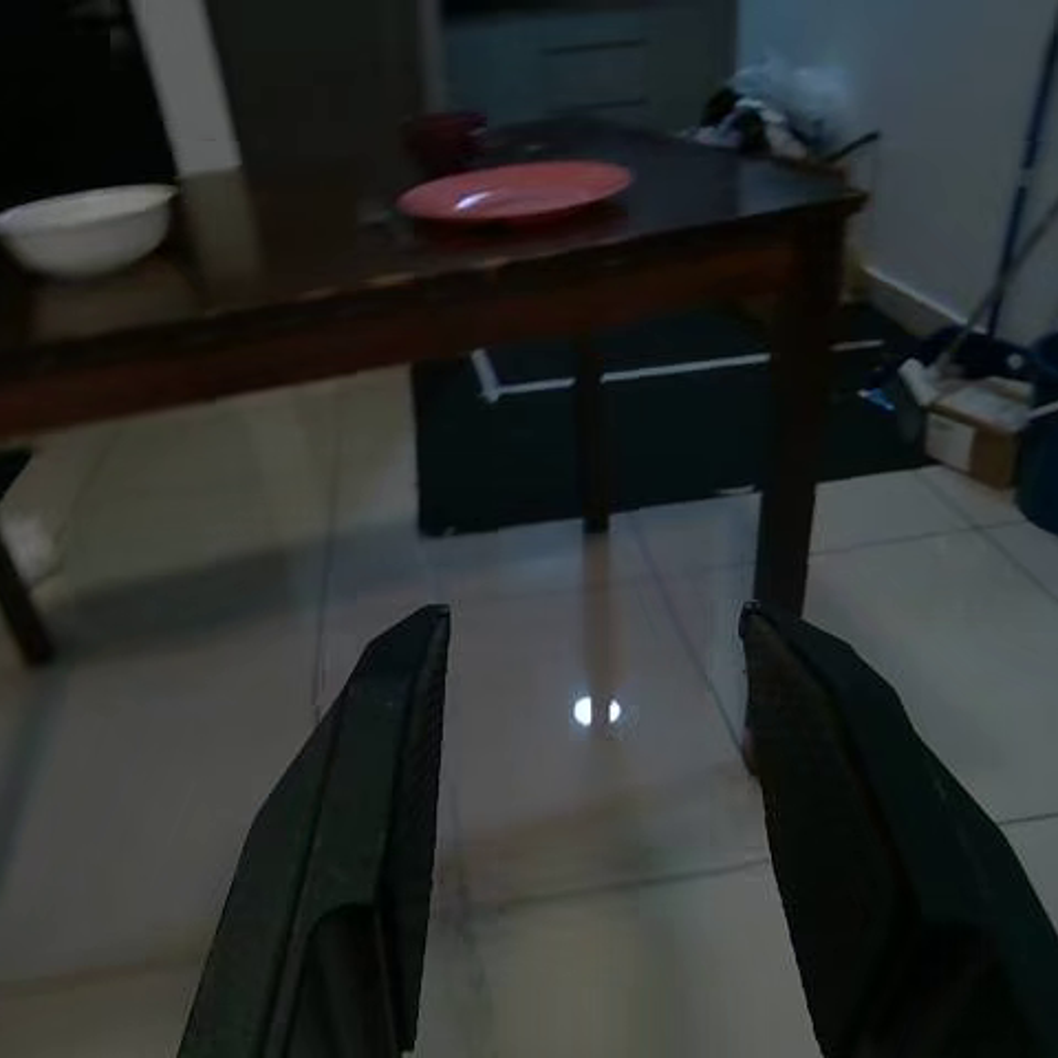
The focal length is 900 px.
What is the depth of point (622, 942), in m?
0.867
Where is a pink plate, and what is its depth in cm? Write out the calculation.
Location: (538, 188)
Opposite edges: (400, 207), (632, 178)
Apparent size = √((632 - 400)² + (207 - 178)²) = 234 px
Actual size ≈ 20.0 cm
Depth = focal length · actual size / apparent size = 900 · 20.0 / 234 = 76.9 cm
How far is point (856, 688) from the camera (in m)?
0.086
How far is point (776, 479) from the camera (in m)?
0.831
